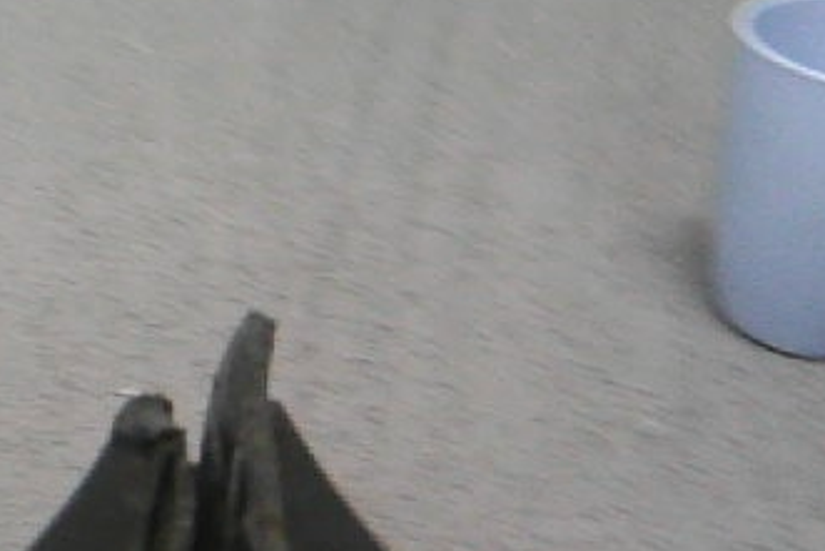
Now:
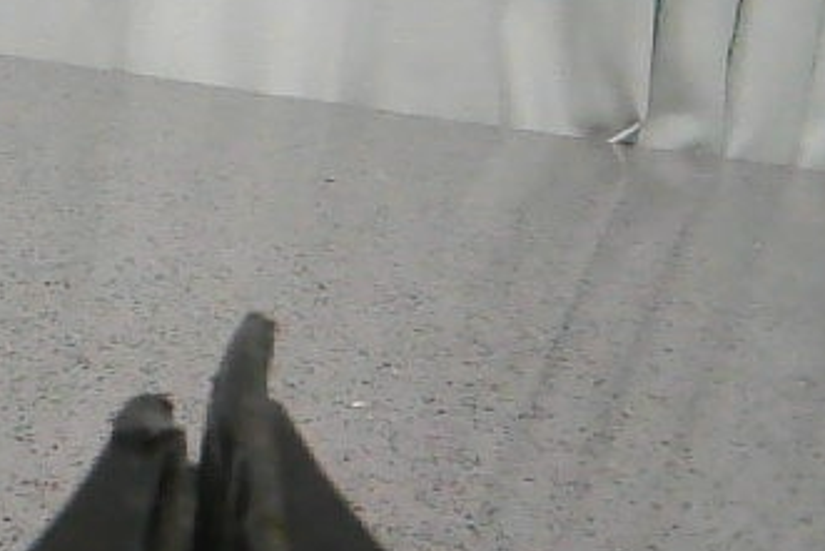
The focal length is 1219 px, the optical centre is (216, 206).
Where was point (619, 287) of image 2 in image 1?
[373, 134]
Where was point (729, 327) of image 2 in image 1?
[475, 161]
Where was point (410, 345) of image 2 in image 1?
[173, 277]
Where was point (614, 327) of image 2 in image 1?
[368, 193]
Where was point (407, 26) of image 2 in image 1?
out of view
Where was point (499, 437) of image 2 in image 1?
hidden
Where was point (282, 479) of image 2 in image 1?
on the gripper
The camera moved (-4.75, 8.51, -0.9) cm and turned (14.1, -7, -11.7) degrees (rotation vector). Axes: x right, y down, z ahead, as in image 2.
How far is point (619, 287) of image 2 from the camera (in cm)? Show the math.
Match in image 1: (373, 134)
Lens distortion: small
Without the rotation = (373, 134) rotated by (-14.1, 7, 11.7) degrees = (512, 488)
Parallax in y = 488 - 287 = 201 px
Pixels from centre = 488 - 206 = 282 px
Depth = (focal length * move down - pixels from centre * move ahead) / parallax = (1219 * 8.51 - 282 * (-0.9)) / 201 = (10373.69 - (-253.8)) / 201 = 10627.49 / 201 = 52.9 cm
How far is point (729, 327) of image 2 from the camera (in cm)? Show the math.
Match in image 1: (475, 161)
Lens distortion: small
Without the rotation = (475, 161) rotated by (-14.1, 7, 11.7) degrees = (617, 540)
Parallax in y = 540 - 327 = 213 px
Pixels from centre = 540 - 206 = 334 px
Depth = (focal length * move down - pixels from centre * move ahead) / parallax = (1219 * 8.51 - 334 * (-0.9)) / 213 = (10373.69 - (-300.6)) / 213 = 10674.29 / 213 = 50.1 cm
